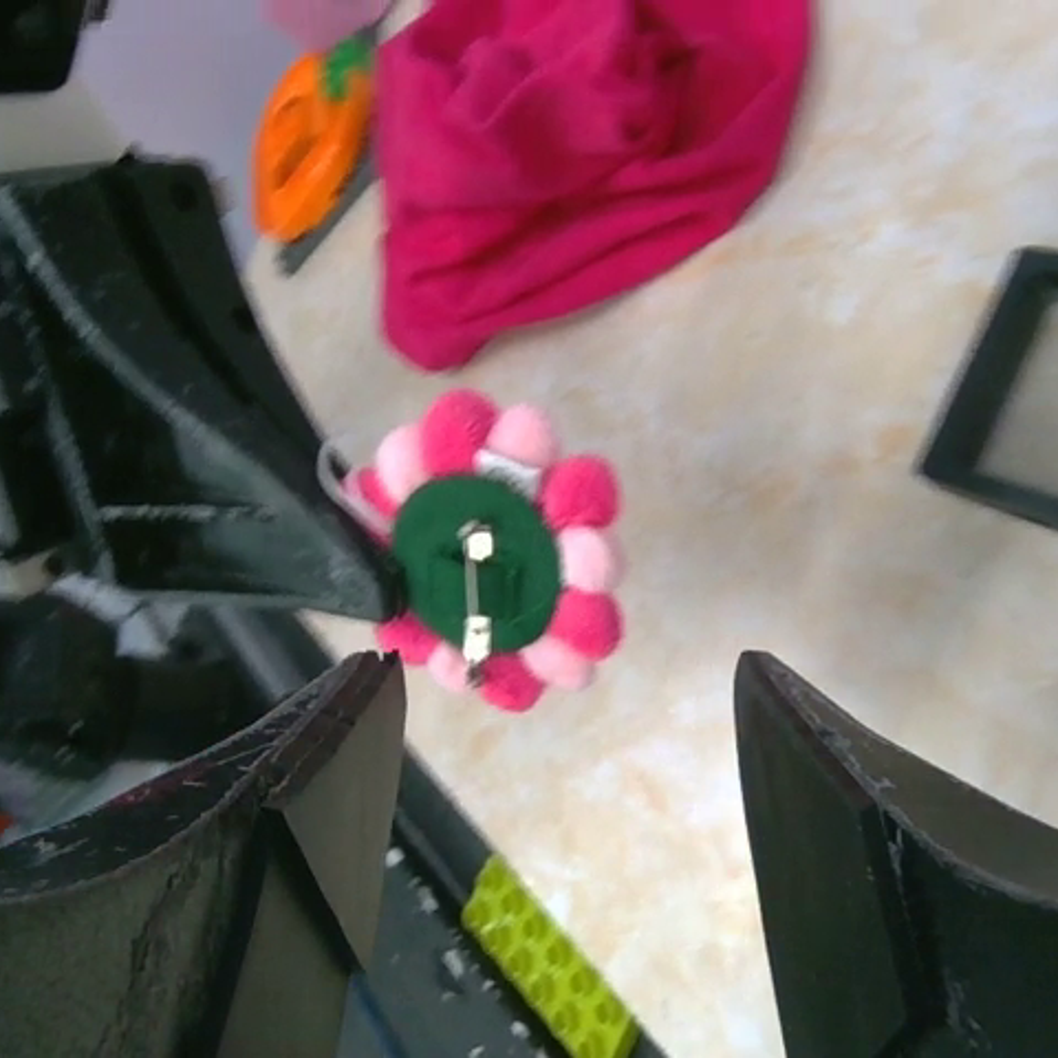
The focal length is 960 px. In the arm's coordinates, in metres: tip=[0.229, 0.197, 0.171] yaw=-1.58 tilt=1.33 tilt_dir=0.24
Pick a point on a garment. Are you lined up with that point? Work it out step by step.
Garment: pixel (583, 115)
Where the gripper would land, going straight down: (980, 760)
Gap right in the image ≈ -0.086 m
Gap up in the image ≈ 0.232 m
Image right, in the arm's axes = (cos(yaw), sin(yaw)) = (cos(-1.58), sin(-1.58)) = (-0.009, -1.000)
Image up, in the arm's axes = (-sin(yaw), cos(yaw)) = (1.000, -0.009)
Move = gap right × image right + gap up × image up = -0.086 × (-0.009, -1.000) + 0.232 × (1.000, -0.009) = (0.233, 0.084) m
New position = tip + move = (0.229, 0.197) + (0.233, 0.084) = (0.462, 0.281) m
Length of the move = √(0.233² + 0.084²) = 0.248 m
Lined up (within 0.02 m)? 0.248 ≥ 0.02, so no
